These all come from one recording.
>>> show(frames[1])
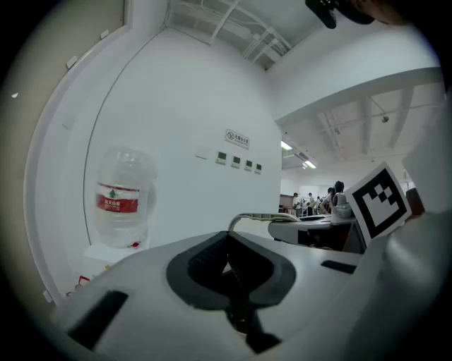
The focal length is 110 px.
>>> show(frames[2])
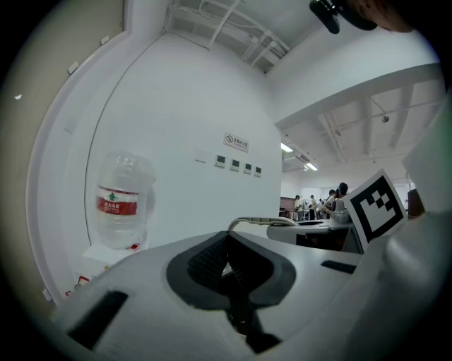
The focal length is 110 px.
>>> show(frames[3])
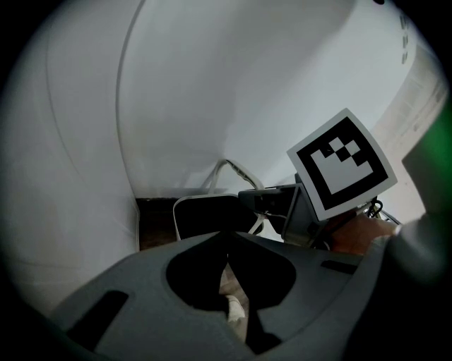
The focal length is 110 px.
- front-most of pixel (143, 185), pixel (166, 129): Pixel (166, 129).
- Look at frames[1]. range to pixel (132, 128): 52 cm.
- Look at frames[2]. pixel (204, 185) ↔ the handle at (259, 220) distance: 61 cm.
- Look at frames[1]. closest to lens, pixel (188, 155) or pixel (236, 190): Pixel (188, 155).
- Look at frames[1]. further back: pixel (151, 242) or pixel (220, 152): Pixel (220, 152).
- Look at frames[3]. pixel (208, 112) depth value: 17 cm.
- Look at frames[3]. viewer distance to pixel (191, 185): 34 cm.
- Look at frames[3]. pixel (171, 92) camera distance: 12 cm.
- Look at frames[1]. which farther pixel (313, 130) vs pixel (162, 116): Pixel (313, 130).
